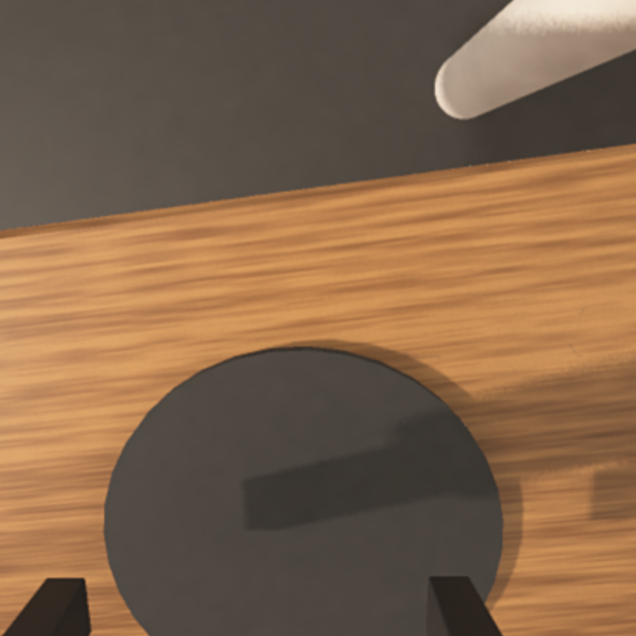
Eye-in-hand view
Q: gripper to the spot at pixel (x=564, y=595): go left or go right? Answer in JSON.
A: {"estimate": "right"}
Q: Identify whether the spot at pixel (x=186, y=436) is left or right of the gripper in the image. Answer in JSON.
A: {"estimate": "left"}
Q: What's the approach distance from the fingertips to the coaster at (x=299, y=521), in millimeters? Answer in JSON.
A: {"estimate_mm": 26}
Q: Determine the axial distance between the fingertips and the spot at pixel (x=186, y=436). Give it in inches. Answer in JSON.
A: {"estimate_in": 1.0}
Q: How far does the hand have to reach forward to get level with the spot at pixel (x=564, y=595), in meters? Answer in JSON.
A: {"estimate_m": 0.029}
